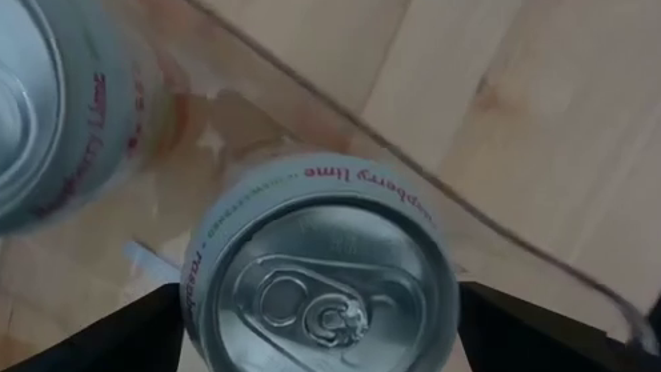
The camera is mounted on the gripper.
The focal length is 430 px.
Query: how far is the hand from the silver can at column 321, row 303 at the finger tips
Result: 0.6in
